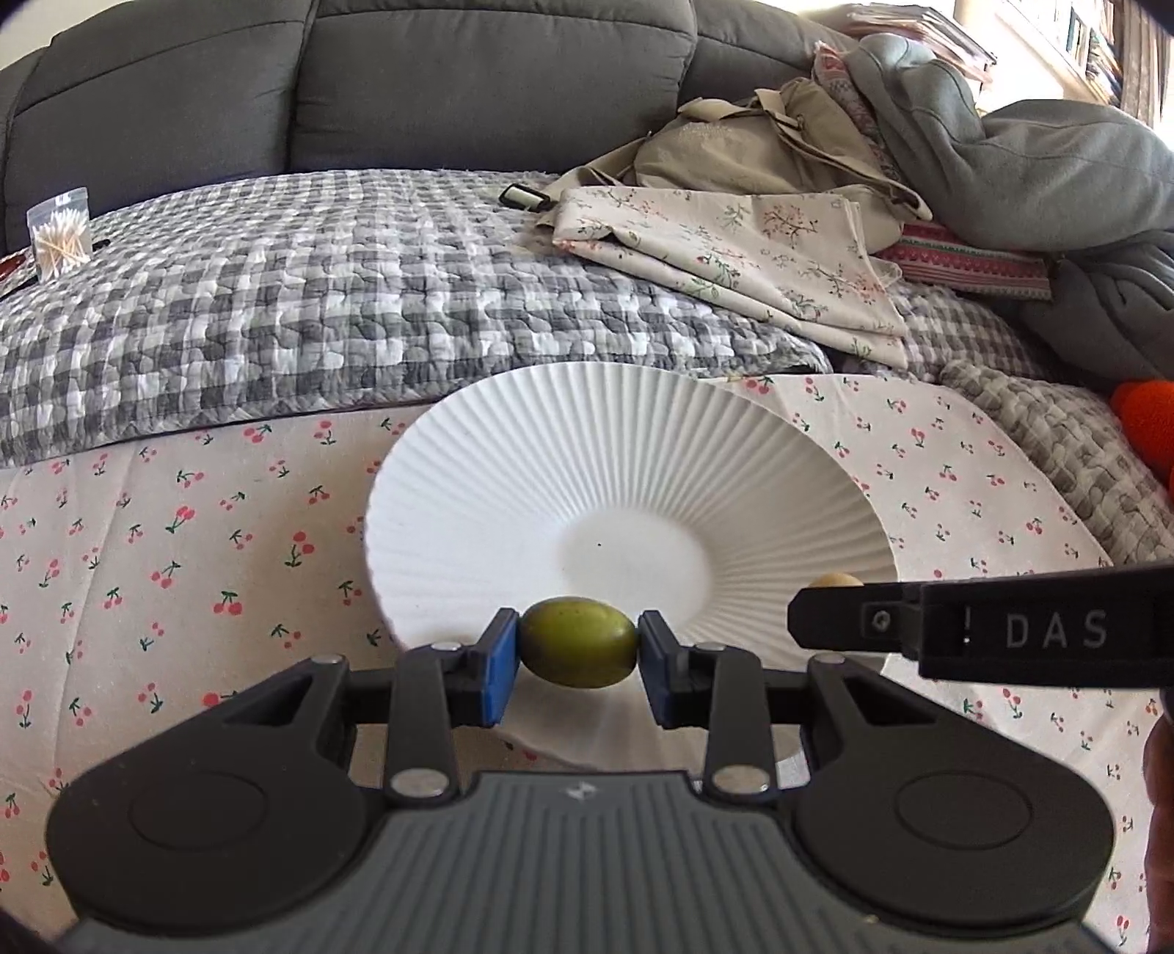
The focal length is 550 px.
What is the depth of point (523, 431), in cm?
25.3
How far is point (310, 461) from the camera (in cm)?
25.7
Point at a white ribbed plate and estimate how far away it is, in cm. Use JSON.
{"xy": [637, 488], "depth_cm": 26.0}
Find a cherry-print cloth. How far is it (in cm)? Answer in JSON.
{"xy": [173, 571], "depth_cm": 19.6}
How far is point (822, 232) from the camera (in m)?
0.453
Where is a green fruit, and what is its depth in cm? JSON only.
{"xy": [572, 641], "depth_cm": 13.6}
